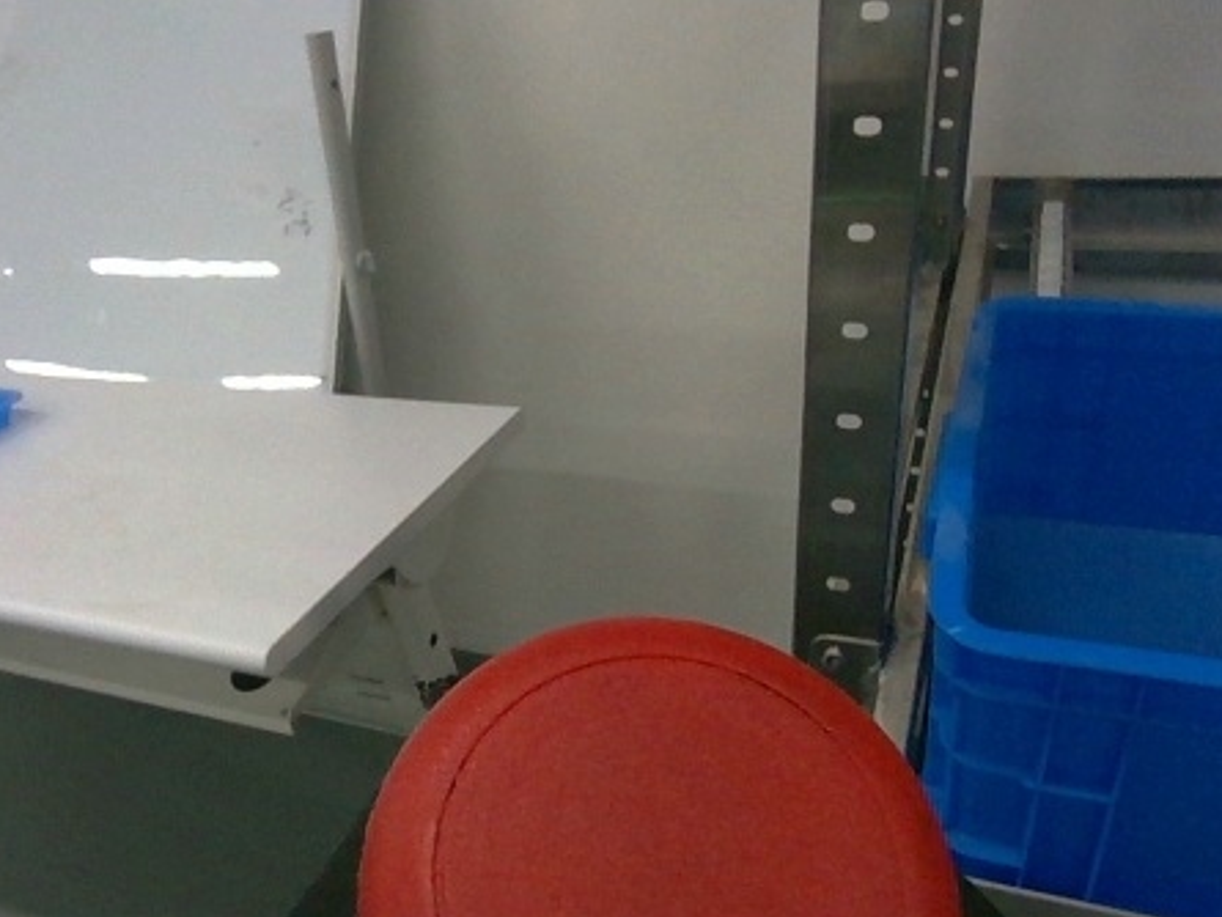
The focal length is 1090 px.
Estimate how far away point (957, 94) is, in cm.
104.8
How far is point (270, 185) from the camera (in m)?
1.354
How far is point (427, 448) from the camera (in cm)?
112.6
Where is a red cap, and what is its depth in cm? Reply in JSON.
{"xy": [660, 879], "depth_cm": 6.8}
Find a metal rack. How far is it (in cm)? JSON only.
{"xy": [874, 237], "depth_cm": 54.0}
